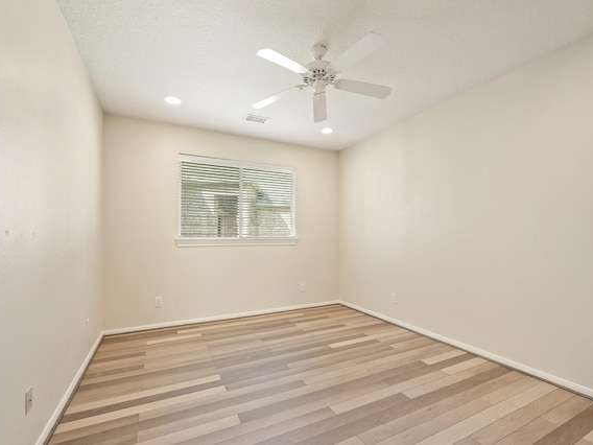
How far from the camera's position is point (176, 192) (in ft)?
11.8

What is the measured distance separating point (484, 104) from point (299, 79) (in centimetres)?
180

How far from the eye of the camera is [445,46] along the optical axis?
2.17 meters

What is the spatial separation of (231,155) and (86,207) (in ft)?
6.39

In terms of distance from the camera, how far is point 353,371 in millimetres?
2406

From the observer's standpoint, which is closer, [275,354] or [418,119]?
[275,354]

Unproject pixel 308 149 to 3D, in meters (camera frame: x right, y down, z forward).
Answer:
(0.19, -1.18, 4.56)

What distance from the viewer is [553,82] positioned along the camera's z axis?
228cm

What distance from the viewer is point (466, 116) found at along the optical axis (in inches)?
114

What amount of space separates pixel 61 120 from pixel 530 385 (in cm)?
388

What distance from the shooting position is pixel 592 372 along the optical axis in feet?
6.72

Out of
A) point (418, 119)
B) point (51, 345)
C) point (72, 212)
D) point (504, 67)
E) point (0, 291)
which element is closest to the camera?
point (0, 291)

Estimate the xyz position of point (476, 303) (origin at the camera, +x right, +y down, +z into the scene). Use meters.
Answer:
(1.76, 0.79, 2.78)

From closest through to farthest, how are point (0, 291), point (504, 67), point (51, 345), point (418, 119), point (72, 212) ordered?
point (0, 291) < point (51, 345) < point (72, 212) < point (504, 67) < point (418, 119)

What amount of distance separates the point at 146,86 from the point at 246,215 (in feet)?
6.59

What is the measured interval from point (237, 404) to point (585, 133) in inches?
125

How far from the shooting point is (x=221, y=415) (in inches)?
71.0

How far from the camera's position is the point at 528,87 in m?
2.42

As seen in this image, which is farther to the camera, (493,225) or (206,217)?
(206,217)

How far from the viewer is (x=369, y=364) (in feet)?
8.34

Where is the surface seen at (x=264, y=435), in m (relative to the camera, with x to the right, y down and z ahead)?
(-0.19, 1.24, 1.63)

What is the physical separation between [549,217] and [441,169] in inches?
43.5
